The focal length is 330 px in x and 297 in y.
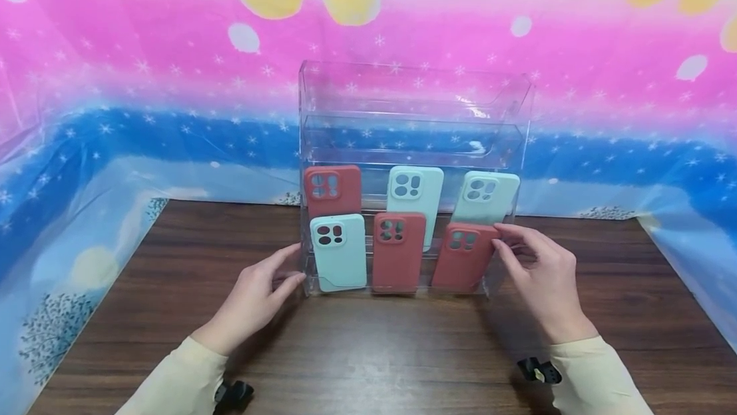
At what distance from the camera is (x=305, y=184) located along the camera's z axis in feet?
1.466

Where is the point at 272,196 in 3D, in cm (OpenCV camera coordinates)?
(-18.8, -2.4, 66.5)

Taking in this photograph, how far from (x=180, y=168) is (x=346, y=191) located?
1.164ft

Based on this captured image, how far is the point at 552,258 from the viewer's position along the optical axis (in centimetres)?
38.5

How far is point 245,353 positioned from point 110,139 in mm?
443

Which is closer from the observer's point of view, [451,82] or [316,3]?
[316,3]

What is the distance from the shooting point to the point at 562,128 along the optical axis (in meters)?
0.552

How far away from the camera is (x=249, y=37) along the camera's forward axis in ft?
1.424

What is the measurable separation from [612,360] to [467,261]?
0.203 m

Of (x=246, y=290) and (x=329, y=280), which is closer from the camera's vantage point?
(x=246, y=290)

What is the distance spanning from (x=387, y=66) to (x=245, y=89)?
0.210 meters

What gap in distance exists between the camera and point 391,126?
54.0 cm

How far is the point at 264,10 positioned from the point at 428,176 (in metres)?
0.308

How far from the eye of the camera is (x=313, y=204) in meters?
0.466

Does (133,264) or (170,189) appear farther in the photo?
(170,189)

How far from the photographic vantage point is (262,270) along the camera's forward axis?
17.13 inches

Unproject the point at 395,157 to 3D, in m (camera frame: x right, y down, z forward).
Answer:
(0.048, -0.098, 0.588)

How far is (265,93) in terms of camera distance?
1.623 feet

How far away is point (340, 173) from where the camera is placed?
44.6cm

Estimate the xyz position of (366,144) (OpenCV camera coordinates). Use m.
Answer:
(-0.003, -0.120, 0.566)

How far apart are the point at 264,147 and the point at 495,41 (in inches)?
15.65

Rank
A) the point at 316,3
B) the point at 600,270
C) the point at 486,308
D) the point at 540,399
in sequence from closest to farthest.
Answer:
the point at 316,3
the point at 540,399
the point at 486,308
the point at 600,270

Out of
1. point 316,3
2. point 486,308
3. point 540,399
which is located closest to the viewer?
point 316,3
